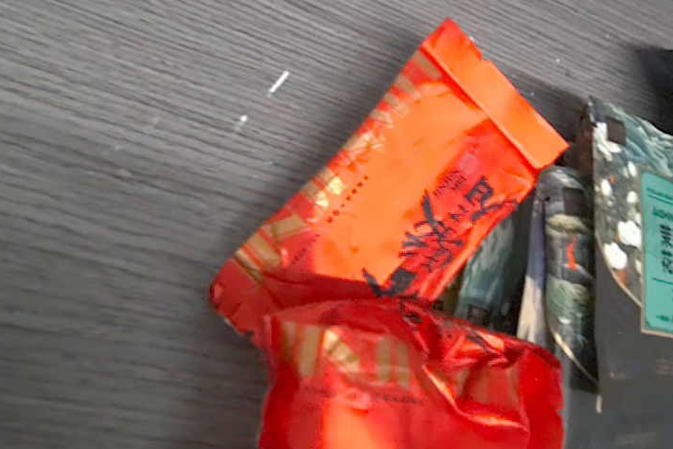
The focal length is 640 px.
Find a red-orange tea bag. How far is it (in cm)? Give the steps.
Location: (381, 227)
Endpoints: (329, 162), (455, 275)
Apparent size = √((455 − 329)² + (275 − 162)²) = 169 px
True size ≈ 4.8 cm
Distance from the camera = focal length × true size ÷ apparent size = 640 × 4.8 ÷ 169 = 18.2 cm
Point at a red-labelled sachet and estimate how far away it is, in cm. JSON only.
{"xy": [406, 397], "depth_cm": 15.6}
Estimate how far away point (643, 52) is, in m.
0.280
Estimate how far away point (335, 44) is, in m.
0.211
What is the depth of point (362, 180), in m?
0.181
